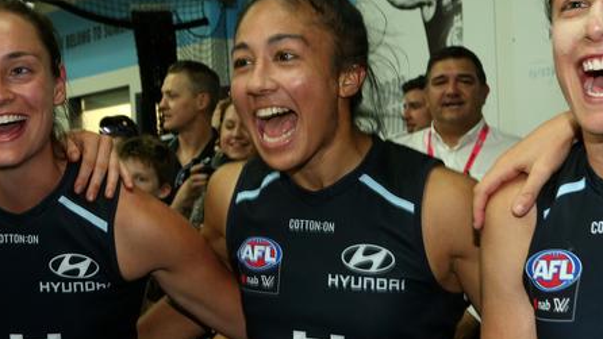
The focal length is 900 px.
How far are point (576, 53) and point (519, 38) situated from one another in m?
4.57

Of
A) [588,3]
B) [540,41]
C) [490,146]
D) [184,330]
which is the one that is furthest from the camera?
[540,41]

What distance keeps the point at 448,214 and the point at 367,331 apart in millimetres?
337

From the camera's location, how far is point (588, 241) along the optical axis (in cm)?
172

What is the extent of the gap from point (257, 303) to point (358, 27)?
78 centimetres

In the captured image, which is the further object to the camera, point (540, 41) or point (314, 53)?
point (540, 41)

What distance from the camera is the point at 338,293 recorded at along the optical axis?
2165 mm

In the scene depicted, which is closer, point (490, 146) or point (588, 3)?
point (588, 3)

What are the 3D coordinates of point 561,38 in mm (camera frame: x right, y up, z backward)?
(506, 255, -1739)

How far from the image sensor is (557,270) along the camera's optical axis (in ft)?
5.69

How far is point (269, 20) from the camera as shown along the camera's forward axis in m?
2.27

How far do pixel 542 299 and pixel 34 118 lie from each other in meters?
1.38

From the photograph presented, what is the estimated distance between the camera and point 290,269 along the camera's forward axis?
2245 millimetres

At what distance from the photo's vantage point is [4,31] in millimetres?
2380

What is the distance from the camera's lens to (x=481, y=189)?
6.37 feet

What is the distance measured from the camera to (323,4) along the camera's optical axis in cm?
233

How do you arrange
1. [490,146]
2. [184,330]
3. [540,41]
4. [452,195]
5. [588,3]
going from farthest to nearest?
[540,41] > [490,146] > [184,330] > [452,195] > [588,3]

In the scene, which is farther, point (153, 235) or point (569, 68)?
point (153, 235)

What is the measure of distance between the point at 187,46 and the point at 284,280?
7.81 m

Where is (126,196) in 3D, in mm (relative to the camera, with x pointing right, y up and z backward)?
(-470, -72, -2432)

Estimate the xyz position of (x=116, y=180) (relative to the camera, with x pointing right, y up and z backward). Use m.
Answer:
(-0.50, -0.03, -2.44)

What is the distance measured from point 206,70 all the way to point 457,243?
3725 millimetres

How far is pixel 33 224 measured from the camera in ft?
7.90
